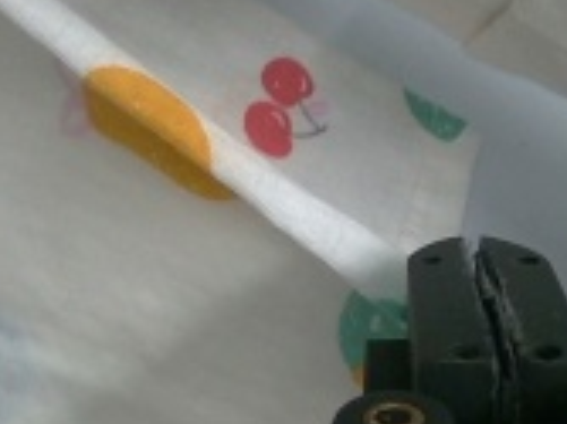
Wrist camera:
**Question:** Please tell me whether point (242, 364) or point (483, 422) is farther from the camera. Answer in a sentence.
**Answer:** Point (242, 364) is more distant.

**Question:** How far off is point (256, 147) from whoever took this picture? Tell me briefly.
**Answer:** 7 in or so.

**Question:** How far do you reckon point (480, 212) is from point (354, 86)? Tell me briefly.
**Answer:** approx 2 in

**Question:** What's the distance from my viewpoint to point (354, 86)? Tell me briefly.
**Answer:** Depth: 8 in.

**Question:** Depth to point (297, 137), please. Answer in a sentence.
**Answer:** I'd estimate 8 in.

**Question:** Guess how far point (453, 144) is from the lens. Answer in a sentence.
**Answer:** The camera is 8 in from point (453, 144).

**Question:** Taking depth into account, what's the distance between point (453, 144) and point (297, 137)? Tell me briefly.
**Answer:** Roughly 2 in in a straight line.

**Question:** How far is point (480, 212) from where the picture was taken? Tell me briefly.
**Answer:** Maybe 8 in.

